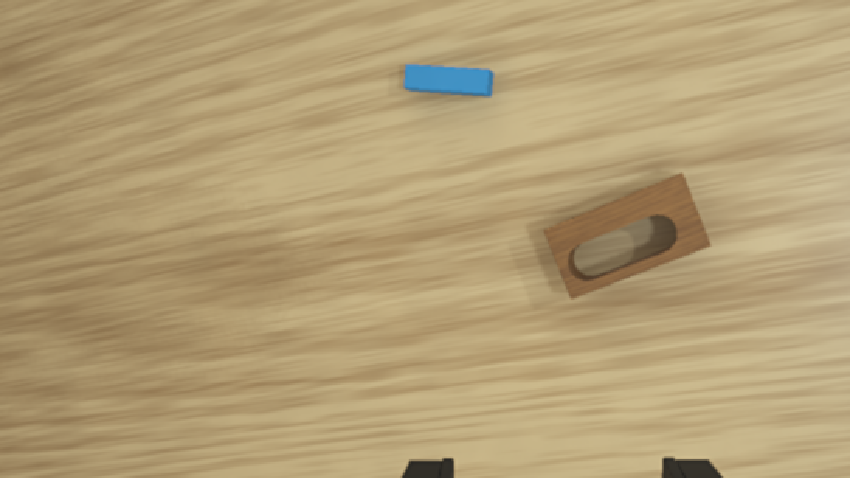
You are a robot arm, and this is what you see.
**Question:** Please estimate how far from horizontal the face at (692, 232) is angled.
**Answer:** about 0 degrees

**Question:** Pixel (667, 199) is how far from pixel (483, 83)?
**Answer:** about 12.9 centimeters

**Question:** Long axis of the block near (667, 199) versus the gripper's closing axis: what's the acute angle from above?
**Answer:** about 22 degrees

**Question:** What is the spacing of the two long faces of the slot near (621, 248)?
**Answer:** about 2.2 centimeters

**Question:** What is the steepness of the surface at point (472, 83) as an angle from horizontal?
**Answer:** about 1 degree

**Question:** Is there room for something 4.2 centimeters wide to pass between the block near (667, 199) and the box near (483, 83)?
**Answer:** yep

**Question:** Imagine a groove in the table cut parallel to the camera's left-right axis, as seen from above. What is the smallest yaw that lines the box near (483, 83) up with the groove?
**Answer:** about 5 degrees

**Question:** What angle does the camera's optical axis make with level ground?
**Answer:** about 71 degrees

